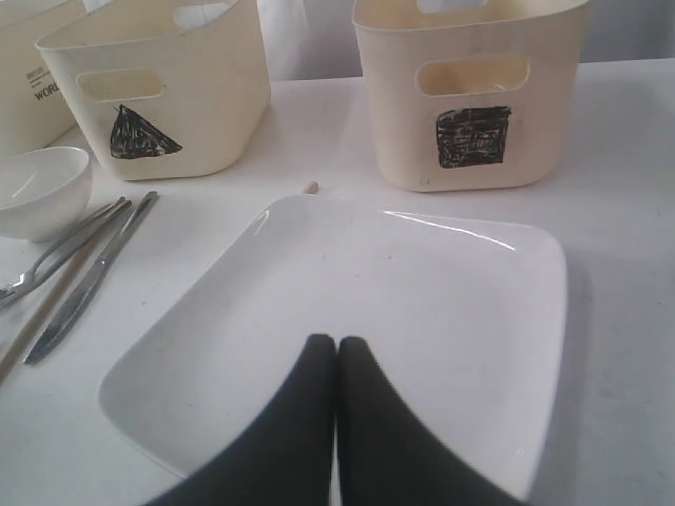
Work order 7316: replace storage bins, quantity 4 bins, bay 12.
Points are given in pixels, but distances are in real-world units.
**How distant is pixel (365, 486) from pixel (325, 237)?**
35.5 cm.

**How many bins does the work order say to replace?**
The work order says to replace 4 bins.

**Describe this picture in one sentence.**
A dark gripper points at an empty white plate on a pale table, with cream bins behind it and a white bowl and some utensils to the left.

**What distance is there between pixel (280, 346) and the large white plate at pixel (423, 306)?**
9.6 cm.

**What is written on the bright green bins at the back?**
The bins are cream, not green.

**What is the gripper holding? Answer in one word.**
Nothing

